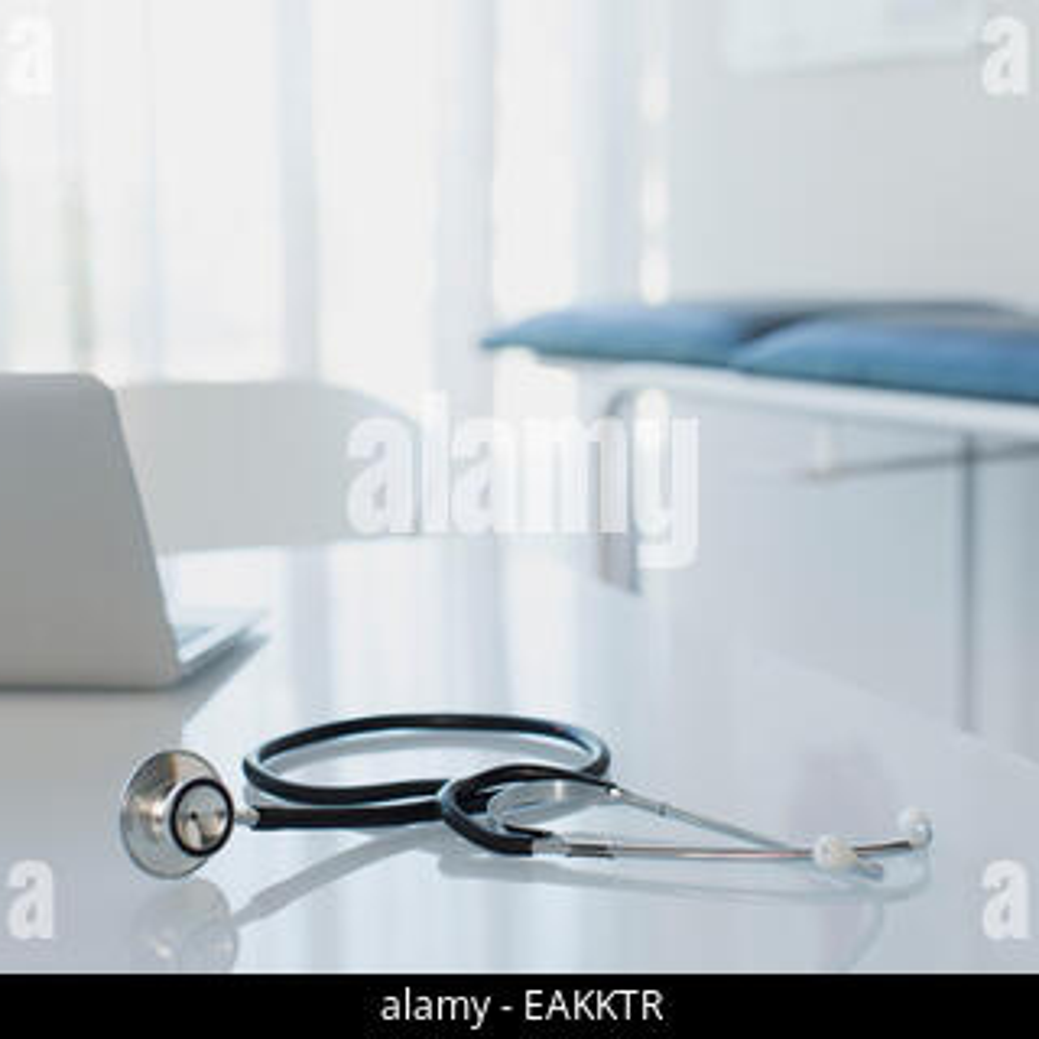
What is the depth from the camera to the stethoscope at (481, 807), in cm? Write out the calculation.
Opposite edges: (119, 822), (925, 817)
Actual span parallel to the image plane ≈ 27.9 cm
Apparent span = √((925 − 119)² + (822 − 817)²) = 806 px
Focal length ≈ 1720 px
Distance from the camera = focal length × actual span ÷ apparent span = 1720 × 27.9 ÷ 806 = 59.5 cm
